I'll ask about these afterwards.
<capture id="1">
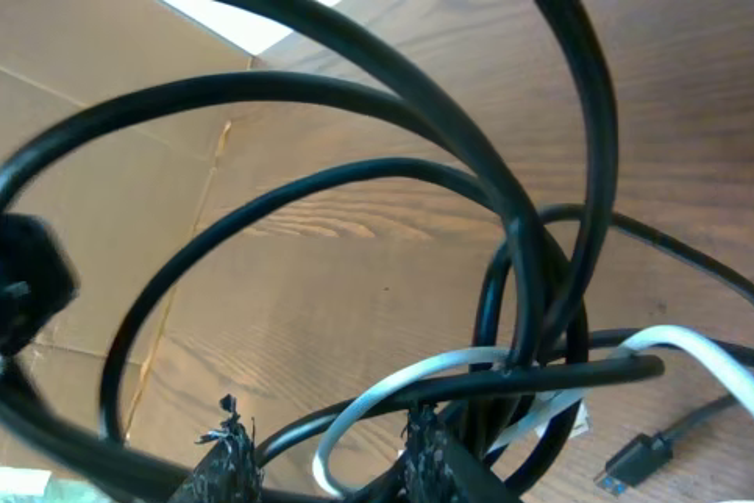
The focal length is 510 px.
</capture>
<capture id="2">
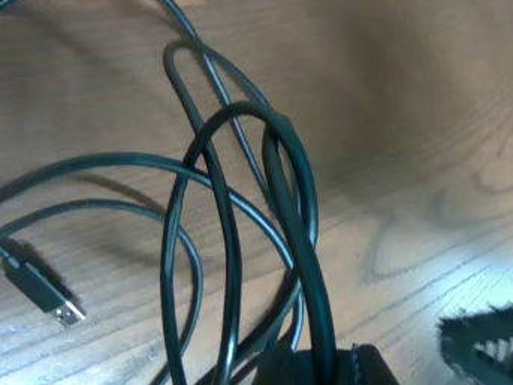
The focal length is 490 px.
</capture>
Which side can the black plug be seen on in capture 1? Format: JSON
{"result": "right"}
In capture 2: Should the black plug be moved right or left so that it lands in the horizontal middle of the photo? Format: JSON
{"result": "right"}
